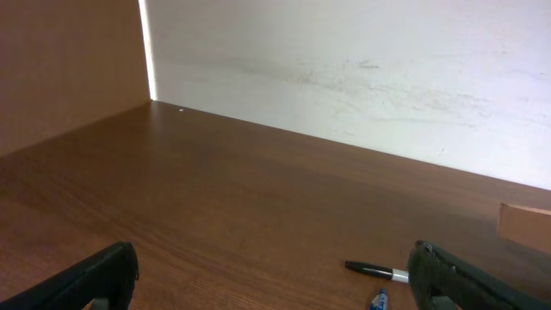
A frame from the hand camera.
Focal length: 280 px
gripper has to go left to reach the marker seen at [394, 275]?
No.
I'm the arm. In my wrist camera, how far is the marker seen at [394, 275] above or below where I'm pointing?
18.1 centimetres down in the wrist view.
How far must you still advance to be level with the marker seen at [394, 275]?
14.7 centimetres.
